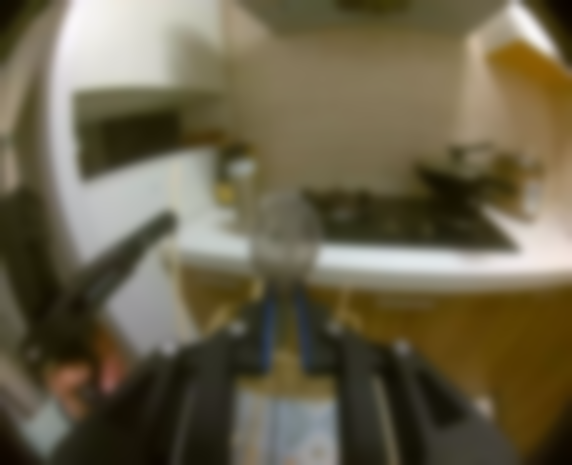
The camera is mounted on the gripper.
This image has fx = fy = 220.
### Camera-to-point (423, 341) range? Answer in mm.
455

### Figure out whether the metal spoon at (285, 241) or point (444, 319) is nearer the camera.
metal spoon at (285, 241)

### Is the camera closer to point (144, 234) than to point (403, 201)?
yes

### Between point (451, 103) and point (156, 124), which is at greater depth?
point (156, 124)

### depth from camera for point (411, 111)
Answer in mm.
698

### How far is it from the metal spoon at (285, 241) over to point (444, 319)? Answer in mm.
546

